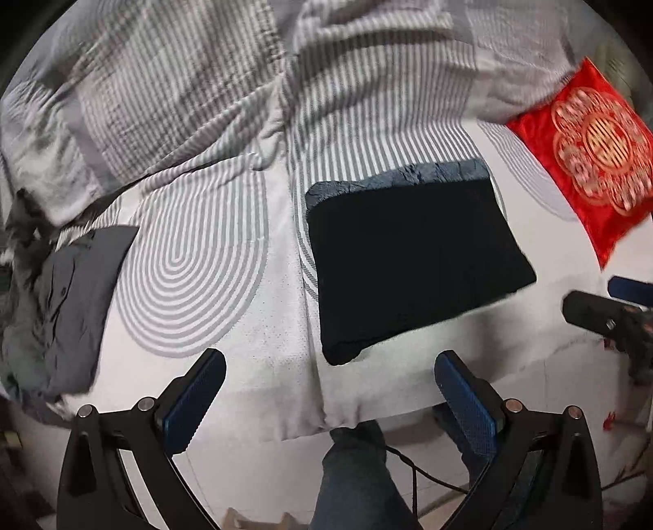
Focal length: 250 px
Input: need distance the bed at x=212, y=261 to point x=143, y=425
Output: ~32.1 centimeters
Input: How far back from the lens is point x=340, y=78?
Output: ~36.6 centimeters
Input: So how far away from us is the bed at x=212, y=261 in this picture?
Output: ~34.9 centimeters
Input: From the camera, how far is point x=199, y=150?
Output: ~42.0 centimeters
Input: I'd like the distance from the camera to the black pants at x=412, y=261.
Output: ~26.2 centimeters
Input: Who is nearer to the camera, point x=421, y=128 or point x=143, y=425?
Output: Point x=143, y=425
